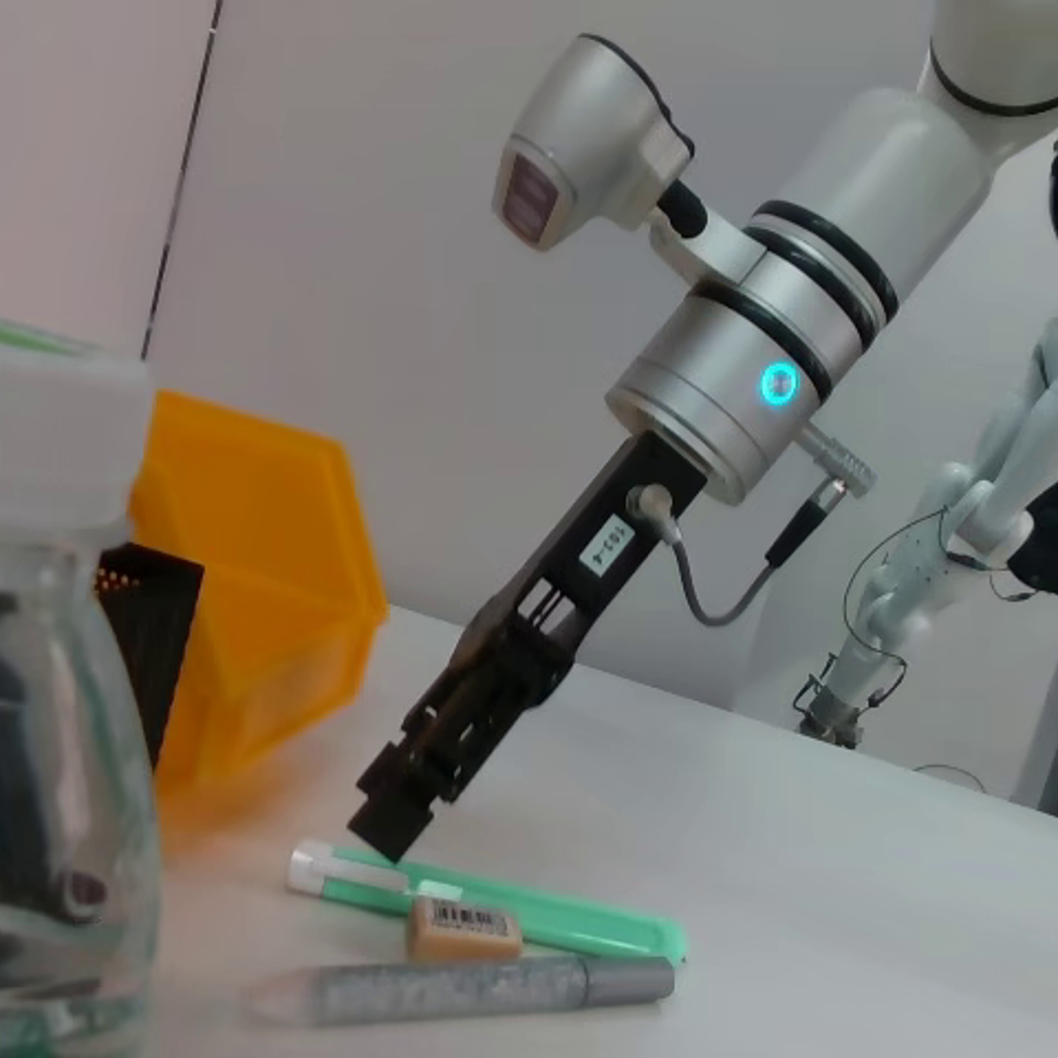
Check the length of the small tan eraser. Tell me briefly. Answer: Looks like 1.3 inches.
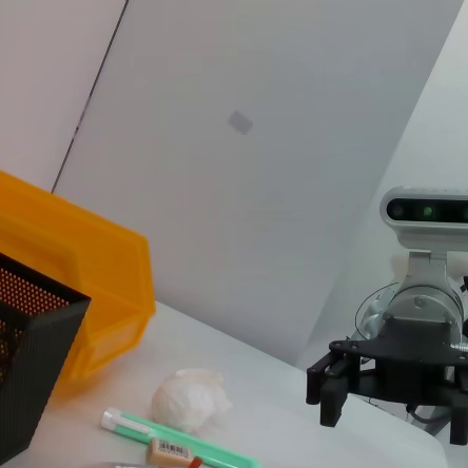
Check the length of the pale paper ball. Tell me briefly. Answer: Looks like 2.7 inches.
